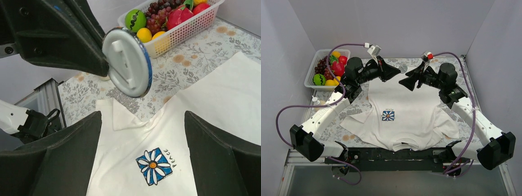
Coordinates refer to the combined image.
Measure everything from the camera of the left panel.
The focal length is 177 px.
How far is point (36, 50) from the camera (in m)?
0.145
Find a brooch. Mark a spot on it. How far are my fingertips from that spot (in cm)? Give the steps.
Where the fingertips would meet: pixel (142, 115), depth ≈ 14.9 cm
Brooch: pixel (127, 68), depth ≈ 10.2 cm
Ahead = object depth − fingertip depth = 10.2 − 14.9 = -4.7 cm
Right of the fingertips ≈ -0.8 cm
Down from the fingertips ≈ -3.3 cm
Straight-line distance = √(ahead² + right² + down²) = √((-4.7)² + (-0.8)² + (-3.3)²) = 5.8 cm
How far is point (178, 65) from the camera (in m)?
0.616
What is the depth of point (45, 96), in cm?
74.7
